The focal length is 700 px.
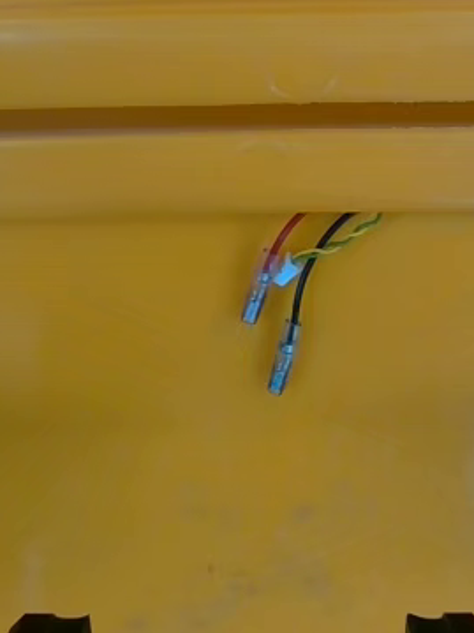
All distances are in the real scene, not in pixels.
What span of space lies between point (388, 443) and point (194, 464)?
0.062 m

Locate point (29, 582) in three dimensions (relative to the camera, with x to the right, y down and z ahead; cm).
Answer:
(-7.2, 9.2, 24.3)

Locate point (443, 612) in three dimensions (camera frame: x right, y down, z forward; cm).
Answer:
(7.3, 10.4, 24.6)

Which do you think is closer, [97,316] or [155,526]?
[97,316]

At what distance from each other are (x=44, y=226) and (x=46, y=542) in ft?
0.360

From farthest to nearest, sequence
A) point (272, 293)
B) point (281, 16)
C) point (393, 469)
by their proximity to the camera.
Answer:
point (393, 469)
point (272, 293)
point (281, 16)

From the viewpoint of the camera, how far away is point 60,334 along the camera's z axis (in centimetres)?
20.8

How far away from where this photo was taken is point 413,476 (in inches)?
8.88

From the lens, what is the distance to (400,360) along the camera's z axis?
0.688 feet

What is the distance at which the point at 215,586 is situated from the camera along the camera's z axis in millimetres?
243

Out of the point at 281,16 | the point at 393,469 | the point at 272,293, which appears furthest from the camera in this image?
the point at 393,469

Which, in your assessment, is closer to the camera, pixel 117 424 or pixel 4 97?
pixel 4 97

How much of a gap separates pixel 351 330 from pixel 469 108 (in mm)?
94

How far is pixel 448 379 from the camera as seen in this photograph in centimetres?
21.2

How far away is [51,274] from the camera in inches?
7.89

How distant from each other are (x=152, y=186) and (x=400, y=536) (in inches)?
6.35

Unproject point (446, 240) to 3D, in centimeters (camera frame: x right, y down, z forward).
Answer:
(5.9, -2.2, 19.6)

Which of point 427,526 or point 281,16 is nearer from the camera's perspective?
point 281,16

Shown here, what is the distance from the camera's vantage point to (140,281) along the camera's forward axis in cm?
20.1

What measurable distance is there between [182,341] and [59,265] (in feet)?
0.137

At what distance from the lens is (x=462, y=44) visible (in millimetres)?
114

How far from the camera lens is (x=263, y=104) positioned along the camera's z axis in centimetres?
12.1

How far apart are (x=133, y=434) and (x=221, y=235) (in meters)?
0.071
